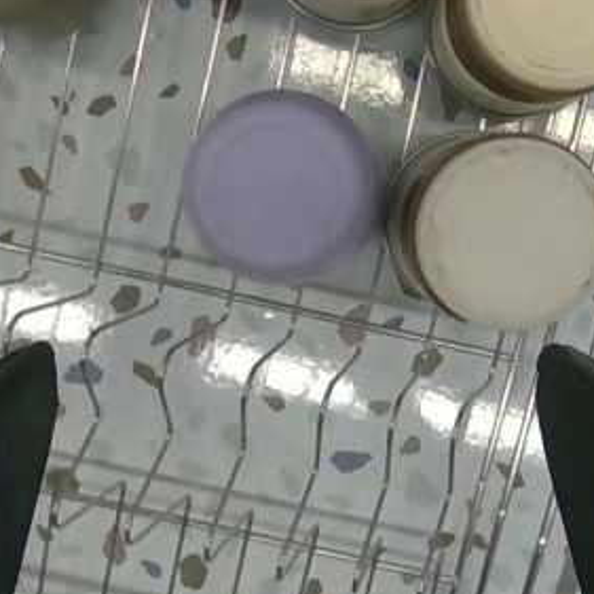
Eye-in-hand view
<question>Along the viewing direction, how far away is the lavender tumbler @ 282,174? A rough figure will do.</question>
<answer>around 25 centimetres</answer>
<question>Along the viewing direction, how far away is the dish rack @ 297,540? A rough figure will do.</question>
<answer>around 41 centimetres</answer>
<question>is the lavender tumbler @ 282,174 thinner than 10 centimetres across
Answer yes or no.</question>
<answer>yes</answer>
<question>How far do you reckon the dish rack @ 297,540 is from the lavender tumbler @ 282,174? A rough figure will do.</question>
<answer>around 23 centimetres</answer>
